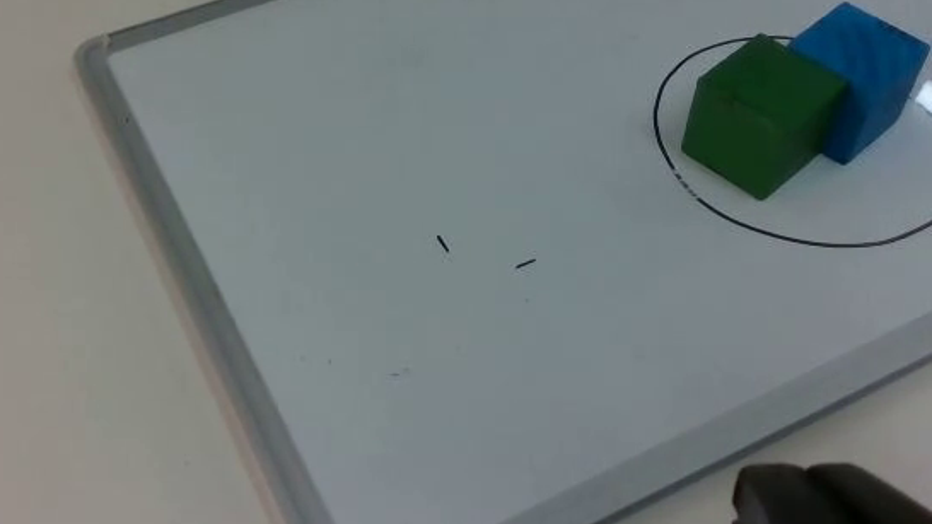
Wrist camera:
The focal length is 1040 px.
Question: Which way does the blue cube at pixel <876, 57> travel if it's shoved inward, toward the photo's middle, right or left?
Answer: left

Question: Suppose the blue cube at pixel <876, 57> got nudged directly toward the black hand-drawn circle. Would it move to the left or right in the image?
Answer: left

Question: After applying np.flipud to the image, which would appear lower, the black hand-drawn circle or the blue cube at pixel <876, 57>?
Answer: the blue cube

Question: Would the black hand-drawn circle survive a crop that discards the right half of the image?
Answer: no

